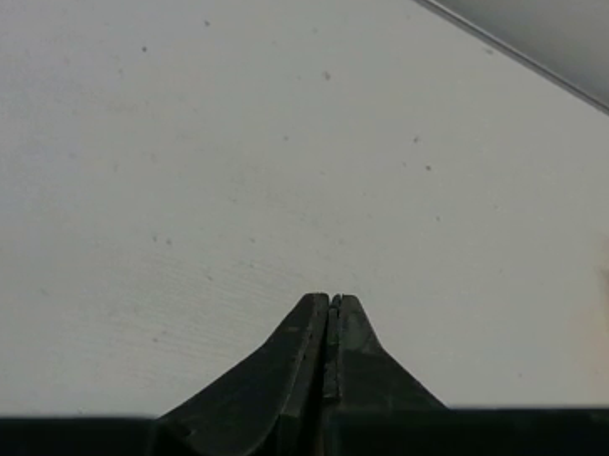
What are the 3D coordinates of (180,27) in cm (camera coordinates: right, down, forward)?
(-8.1, -13.2, 43.9)

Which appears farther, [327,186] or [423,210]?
[423,210]

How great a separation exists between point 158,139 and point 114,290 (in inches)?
3.95

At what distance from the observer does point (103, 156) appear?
0.363m

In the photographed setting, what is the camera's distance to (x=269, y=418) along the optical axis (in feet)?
0.259

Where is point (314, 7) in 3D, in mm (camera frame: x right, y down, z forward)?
(9, -176, 524)

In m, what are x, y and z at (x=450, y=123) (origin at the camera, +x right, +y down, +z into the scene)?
(0.123, -0.088, 0.545)

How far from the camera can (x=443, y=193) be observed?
0.497m

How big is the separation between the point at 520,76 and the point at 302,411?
628 millimetres

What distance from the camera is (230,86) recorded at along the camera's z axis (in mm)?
437

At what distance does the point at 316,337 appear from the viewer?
11.2 cm

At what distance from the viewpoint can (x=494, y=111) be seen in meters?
0.589

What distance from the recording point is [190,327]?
0.341 metres

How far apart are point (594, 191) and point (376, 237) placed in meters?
0.293

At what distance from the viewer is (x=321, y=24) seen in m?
0.519

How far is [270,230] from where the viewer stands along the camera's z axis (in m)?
0.398

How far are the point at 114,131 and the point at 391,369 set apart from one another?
12.28 inches

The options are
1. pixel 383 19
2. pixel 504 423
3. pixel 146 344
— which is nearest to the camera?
pixel 504 423

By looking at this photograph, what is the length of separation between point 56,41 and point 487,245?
0.325 meters

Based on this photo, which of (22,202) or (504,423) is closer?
(504,423)

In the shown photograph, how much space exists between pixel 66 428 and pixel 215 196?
357 millimetres

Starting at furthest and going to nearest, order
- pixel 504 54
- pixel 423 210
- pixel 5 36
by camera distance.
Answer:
pixel 504 54 → pixel 423 210 → pixel 5 36

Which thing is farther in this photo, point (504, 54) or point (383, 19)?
point (504, 54)
